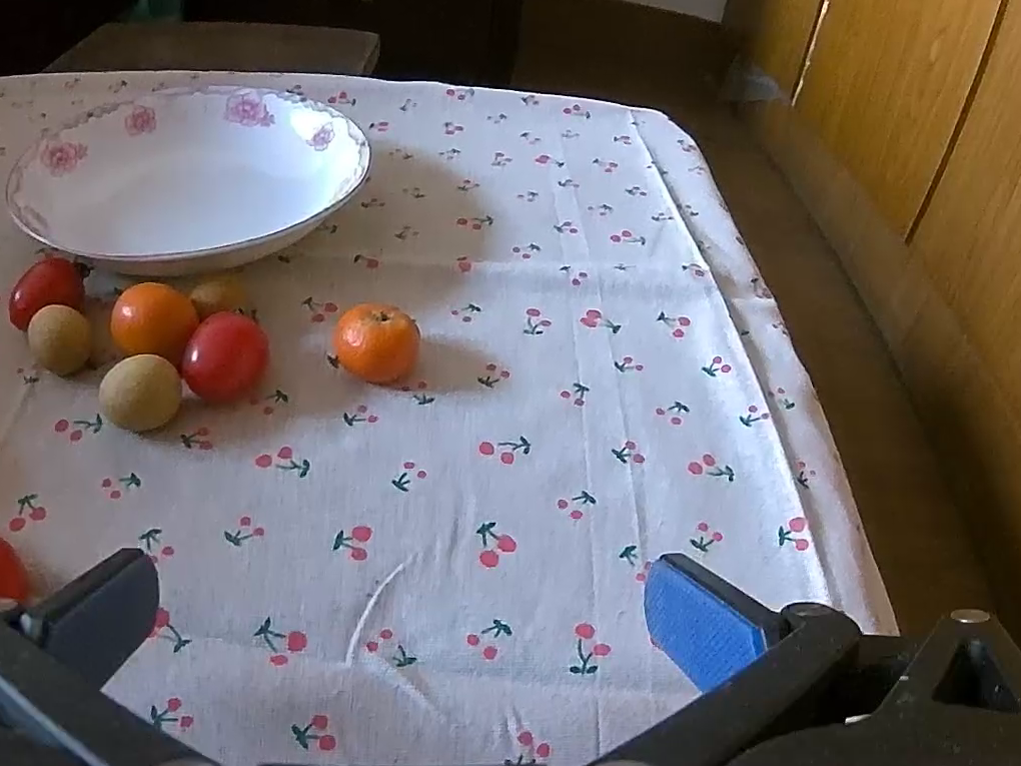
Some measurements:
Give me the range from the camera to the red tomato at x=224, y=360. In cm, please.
around 26.8 centimeters
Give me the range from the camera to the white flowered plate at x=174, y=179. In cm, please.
around 38.6 centimeters
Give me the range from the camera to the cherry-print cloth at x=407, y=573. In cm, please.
around 23.3 centimeters
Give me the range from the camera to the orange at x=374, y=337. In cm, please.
around 28.1 centimeters
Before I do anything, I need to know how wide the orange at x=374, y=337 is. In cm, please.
around 3.3 centimeters
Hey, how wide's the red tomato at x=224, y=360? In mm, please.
around 29 millimeters
